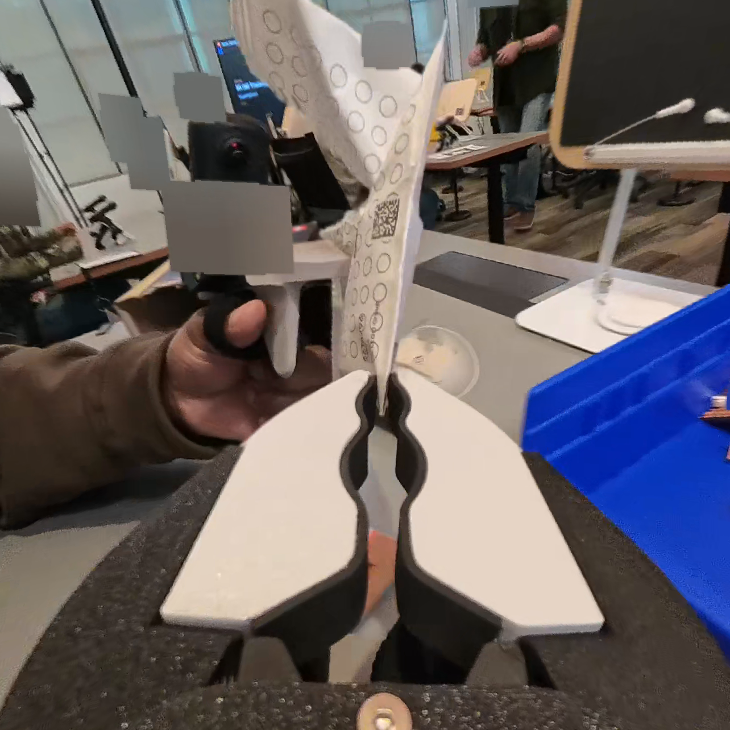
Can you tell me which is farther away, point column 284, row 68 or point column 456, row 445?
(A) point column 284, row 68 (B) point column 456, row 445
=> A
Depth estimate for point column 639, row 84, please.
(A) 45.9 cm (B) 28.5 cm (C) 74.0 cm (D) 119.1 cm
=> A
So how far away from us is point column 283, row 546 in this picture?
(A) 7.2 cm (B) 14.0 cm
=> A
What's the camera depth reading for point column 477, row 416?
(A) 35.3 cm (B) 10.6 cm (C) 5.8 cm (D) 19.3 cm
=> B
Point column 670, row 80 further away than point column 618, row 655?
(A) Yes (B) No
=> A
